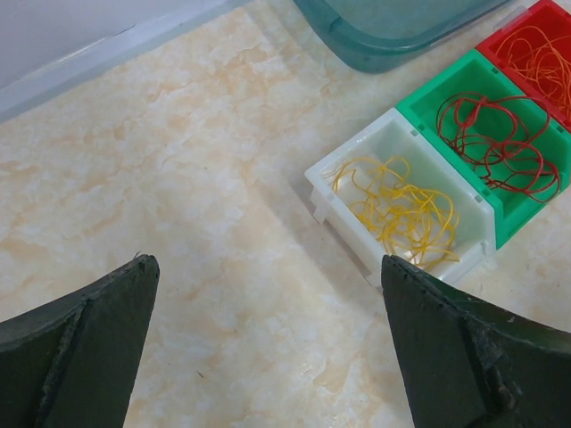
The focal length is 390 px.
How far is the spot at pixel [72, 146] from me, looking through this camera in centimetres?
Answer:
Depth: 45.6cm.
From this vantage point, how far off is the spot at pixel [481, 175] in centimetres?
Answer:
The camera is 46.4cm from the spot at pixel [481, 175].
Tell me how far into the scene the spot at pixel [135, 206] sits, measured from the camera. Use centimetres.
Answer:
That's 43.8cm.
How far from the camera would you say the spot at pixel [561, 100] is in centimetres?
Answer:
Estimated at 44.9cm.
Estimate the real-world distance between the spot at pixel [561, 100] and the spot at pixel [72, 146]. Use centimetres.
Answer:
~57.6cm
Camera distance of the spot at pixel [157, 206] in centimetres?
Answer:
About 44.0cm from the camera.
